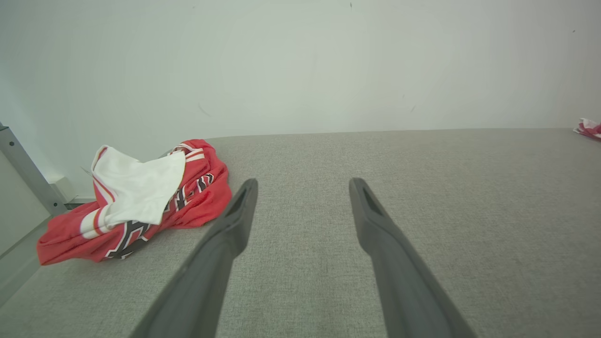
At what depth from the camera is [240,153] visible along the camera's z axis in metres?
0.410

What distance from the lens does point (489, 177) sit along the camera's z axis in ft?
0.995

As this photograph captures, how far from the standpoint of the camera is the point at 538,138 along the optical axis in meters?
0.411

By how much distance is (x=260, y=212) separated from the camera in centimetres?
27.0

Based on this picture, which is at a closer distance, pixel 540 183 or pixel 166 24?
pixel 540 183

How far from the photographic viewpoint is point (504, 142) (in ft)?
1.317

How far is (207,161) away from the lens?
33.1 cm

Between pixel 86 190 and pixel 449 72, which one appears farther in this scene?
pixel 86 190

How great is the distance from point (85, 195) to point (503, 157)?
1.196 metres

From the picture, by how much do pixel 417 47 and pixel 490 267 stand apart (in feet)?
1.817

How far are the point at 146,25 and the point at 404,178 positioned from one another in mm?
691

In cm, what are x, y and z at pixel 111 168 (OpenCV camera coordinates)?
(-23.5, -1.4, 27.1)

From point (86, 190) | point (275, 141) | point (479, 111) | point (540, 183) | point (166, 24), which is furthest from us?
point (86, 190)

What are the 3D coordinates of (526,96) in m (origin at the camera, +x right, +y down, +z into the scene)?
(0.614, -0.231, 0.603)

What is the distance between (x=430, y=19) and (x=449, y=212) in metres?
0.520

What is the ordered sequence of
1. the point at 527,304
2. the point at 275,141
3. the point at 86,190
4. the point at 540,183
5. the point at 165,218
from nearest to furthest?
the point at 527,304 < the point at 165,218 < the point at 540,183 < the point at 275,141 < the point at 86,190

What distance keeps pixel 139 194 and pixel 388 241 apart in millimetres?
260

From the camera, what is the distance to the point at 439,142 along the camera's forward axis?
15.96 inches

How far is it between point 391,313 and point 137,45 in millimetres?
777

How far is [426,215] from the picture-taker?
0.822ft

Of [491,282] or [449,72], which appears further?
[449,72]

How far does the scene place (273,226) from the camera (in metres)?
0.251

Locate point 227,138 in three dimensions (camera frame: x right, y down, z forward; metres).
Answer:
(-0.165, -0.090, 0.497)
